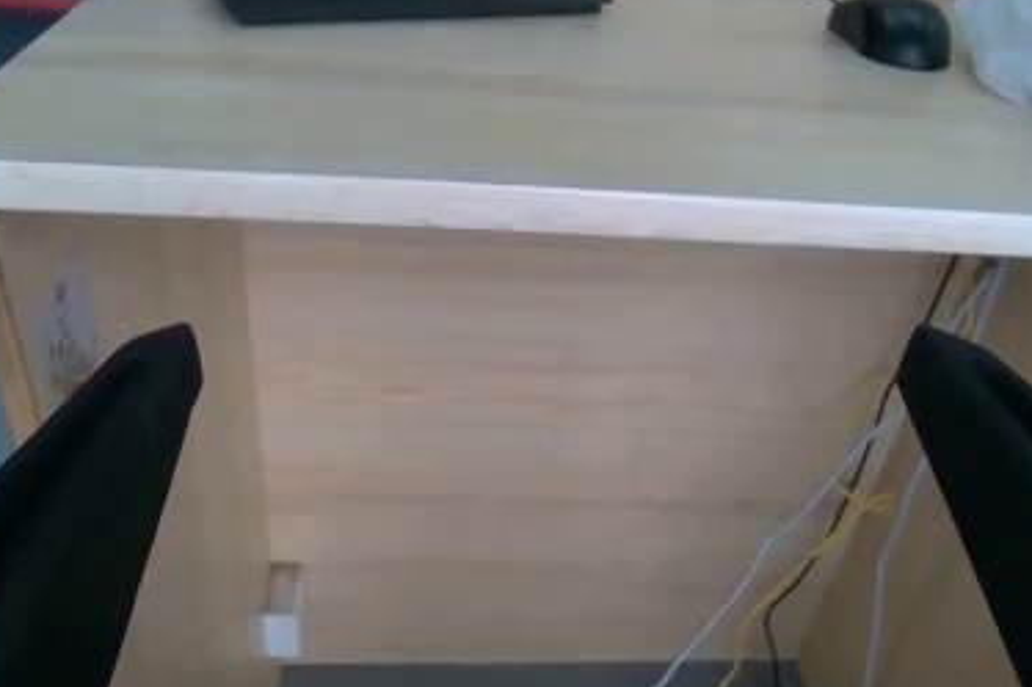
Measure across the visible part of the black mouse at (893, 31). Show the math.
Real size ≈ 6.5 cm
Edge pixels: (831, 31), (950, 31)
Size in pixels = 950 - 831 = 119 px
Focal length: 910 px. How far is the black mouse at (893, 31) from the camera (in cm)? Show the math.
Distance from the camera = focal length × real size / size in pixels = 910 × 6.5 / 119 = 49.7 cm
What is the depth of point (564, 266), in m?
0.898
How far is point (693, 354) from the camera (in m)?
0.978
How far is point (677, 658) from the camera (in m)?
1.295
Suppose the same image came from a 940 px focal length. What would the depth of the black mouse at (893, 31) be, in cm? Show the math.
Distance from the camera = focal length × real size / size in pixels = 940 × 6.5 / 119 = 51.3 cm
